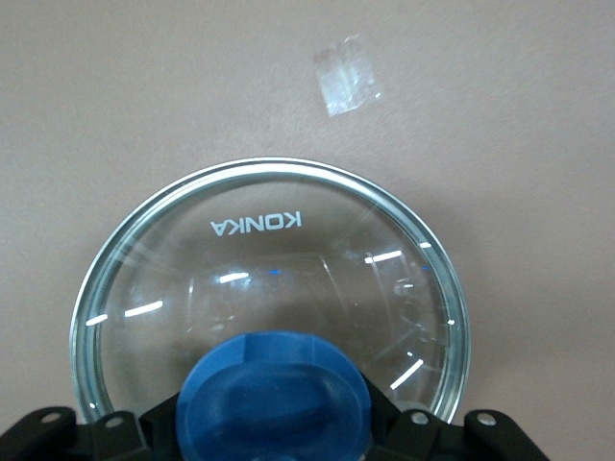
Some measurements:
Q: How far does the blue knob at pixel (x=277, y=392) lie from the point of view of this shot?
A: The blue knob at pixel (x=277, y=392) sits 0.117 meters from the camera.
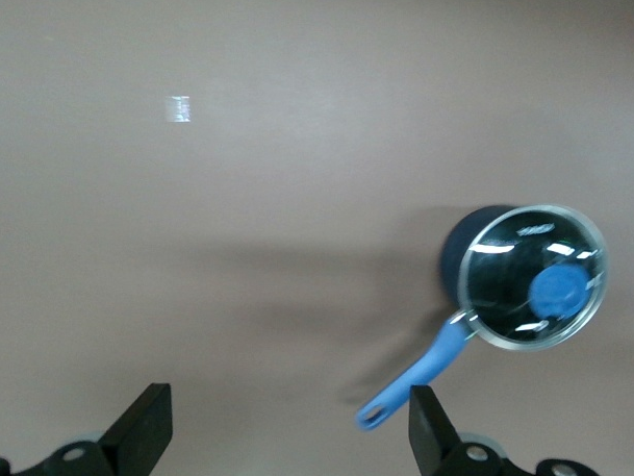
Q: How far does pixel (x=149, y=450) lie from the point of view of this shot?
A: Pixel (x=149, y=450) sits 0.132 meters from the camera.
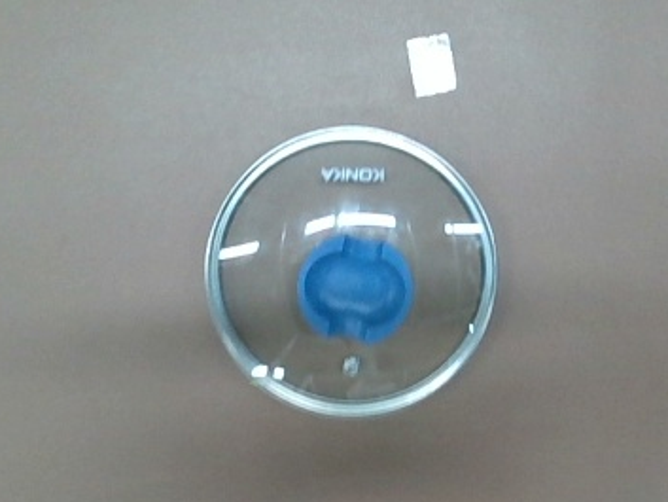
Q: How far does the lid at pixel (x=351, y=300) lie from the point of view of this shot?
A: The lid at pixel (x=351, y=300) sits 0.400 meters from the camera.
